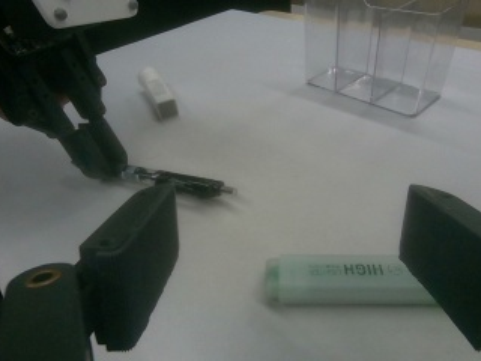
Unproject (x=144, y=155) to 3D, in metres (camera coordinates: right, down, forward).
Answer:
(-0.082, -0.021, 0.288)

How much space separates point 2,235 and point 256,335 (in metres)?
0.192

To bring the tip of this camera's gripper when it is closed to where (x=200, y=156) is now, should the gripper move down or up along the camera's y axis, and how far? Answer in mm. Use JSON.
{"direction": "up", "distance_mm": 26}

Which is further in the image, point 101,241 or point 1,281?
point 1,281

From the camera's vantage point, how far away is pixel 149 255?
0.076 m

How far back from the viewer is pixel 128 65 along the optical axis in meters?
0.464

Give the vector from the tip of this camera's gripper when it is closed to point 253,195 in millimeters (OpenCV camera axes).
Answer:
(-6, 4, 121)

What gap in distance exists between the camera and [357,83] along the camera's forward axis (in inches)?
12.04

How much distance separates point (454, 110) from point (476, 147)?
59 mm

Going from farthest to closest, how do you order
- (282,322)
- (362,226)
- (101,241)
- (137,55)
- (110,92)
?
(137,55)
(110,92)
(362,226)
(282,322)
(101,241)

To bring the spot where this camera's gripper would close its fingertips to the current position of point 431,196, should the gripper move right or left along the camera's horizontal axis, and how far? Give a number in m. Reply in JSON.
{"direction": "right", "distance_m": 0.037}

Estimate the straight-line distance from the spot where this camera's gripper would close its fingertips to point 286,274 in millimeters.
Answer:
65

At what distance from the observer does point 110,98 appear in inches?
15.21

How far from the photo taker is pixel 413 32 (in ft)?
0.797

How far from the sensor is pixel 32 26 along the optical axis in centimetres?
18.3

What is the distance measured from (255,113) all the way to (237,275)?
18.3 centimetres

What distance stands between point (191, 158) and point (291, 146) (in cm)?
8.3

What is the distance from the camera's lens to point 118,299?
0.217 feet

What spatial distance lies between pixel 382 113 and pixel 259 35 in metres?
0.289

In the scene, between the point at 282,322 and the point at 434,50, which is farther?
the point at 434,50

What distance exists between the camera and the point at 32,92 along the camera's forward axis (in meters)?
0.210

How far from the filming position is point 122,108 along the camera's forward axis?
1.190ft

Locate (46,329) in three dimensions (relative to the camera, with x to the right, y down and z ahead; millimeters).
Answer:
(-29, 22, 50)

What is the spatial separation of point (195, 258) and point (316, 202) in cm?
8.6

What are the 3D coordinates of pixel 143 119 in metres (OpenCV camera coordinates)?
(-0.098, -0.062, 0.339)

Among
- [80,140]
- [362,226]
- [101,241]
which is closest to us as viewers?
[101,241]
